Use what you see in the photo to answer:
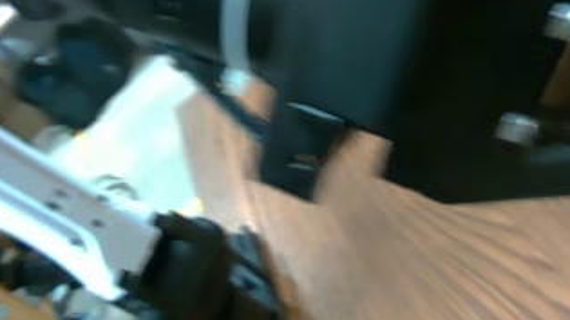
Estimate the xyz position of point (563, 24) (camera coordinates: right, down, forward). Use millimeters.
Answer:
(49, -24, 105)

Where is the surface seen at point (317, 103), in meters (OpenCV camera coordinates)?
(0.005, -0.009, 0.098)

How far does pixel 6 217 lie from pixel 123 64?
368.1 centimetres

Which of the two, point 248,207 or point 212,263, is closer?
point 212,263

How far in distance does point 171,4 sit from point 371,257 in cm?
41.6

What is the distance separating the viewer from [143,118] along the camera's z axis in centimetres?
331.5

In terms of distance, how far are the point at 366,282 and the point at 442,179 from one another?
394mm

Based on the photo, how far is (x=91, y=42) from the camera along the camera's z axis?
3812 millimetres

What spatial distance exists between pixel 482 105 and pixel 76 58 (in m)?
3.942

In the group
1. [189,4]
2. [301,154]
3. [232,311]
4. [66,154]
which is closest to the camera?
[301,154]

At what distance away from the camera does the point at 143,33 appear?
144mm

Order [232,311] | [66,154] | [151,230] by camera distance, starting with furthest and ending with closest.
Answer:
[66,154] → [232,311] → [151,230]

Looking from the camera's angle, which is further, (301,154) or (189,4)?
(189,4)

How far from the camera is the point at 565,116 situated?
118 mm

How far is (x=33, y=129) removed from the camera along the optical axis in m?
3.837

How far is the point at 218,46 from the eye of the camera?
132 millimetres

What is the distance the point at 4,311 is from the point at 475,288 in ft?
6.552

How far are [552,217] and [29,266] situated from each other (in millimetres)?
1990

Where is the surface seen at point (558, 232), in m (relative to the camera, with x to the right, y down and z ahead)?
(0.202, 0.054, 0.426)

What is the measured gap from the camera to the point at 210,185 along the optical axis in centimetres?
75.9

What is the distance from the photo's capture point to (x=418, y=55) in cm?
9.3

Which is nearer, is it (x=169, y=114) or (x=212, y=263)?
(x=212, y=263)

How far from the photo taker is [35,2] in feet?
0.508
